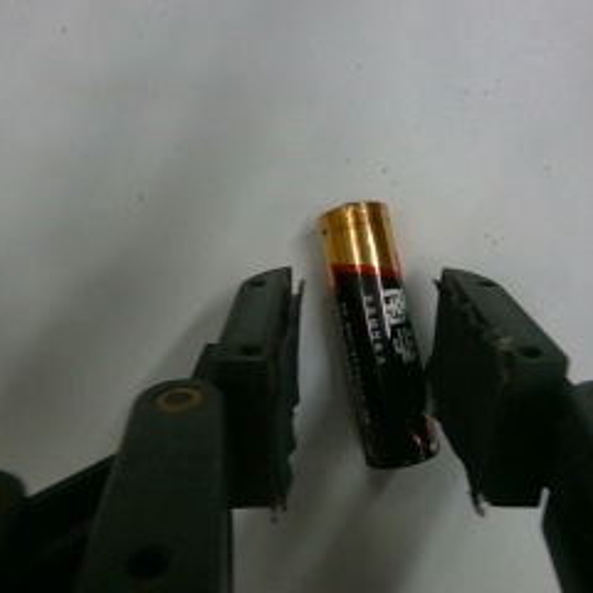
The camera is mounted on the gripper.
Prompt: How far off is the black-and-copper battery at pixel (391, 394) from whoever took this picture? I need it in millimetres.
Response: 95 millimetres

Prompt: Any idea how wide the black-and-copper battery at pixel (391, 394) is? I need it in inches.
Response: 0.5 inches

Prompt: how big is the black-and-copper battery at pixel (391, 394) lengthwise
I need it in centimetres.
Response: 4.8 centimetres

